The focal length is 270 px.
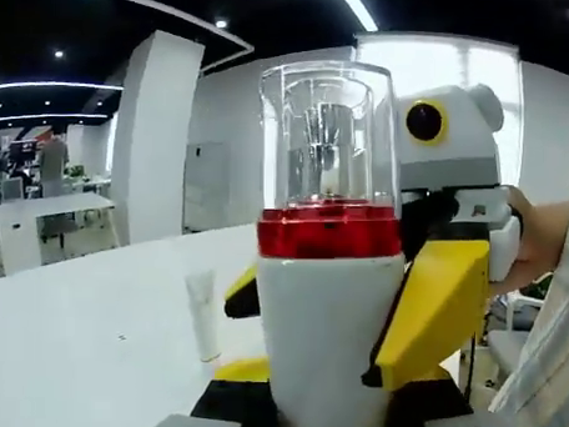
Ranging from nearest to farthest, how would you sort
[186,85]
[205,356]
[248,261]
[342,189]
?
[342,189]
[205,356]
[248,261]
[186,85]

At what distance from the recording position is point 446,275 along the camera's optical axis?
0.183 ft

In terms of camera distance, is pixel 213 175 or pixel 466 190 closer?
pixel 466 190

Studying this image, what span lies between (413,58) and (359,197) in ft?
9.189

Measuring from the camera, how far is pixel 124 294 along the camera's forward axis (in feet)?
1.961

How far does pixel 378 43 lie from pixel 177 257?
2703 millimetres

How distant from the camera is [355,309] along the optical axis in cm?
5.6

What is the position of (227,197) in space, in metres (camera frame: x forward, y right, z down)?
(3.362, -0.736, -0.205)

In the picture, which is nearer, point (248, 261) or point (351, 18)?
point (248, 261)

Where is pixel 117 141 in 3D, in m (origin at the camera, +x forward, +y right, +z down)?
(2.459, -1.893, -0.824)

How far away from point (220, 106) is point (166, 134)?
1.097m

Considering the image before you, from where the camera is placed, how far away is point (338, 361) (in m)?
0.057

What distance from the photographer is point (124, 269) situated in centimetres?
75.1

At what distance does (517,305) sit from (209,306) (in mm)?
1398

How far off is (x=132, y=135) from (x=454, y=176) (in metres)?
2.773

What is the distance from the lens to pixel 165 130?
8.267ft

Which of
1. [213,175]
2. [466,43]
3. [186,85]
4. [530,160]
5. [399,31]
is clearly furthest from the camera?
[213,175]

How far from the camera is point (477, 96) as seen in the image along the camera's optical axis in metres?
0.119

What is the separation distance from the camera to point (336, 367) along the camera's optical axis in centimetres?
5.7

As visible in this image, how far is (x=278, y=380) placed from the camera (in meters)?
0.066

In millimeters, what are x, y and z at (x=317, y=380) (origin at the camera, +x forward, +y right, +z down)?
(58, 7, 43)

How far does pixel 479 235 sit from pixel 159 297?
703 millimetres

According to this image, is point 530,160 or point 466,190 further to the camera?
point 530,160
